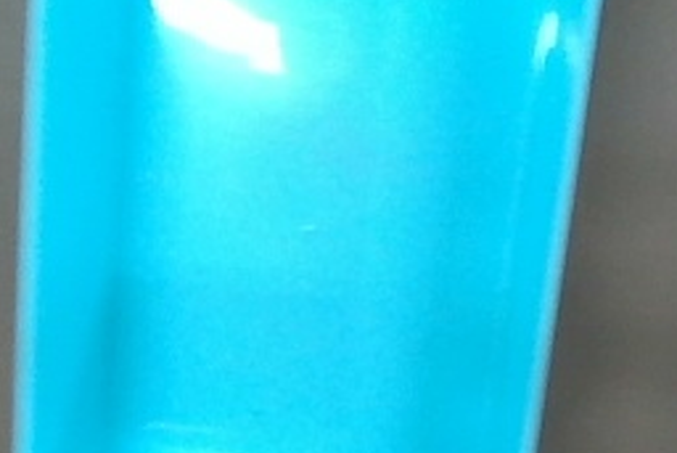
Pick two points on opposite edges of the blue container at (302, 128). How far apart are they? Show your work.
Real size ≈ 24.4 cm
Edges: (23, 213), (559, 275)
Size in pixels = √((559 - 23)² + (275 - 213)²) = 540 px
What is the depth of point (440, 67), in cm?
54.5
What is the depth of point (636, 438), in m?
0.595
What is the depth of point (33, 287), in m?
0.469
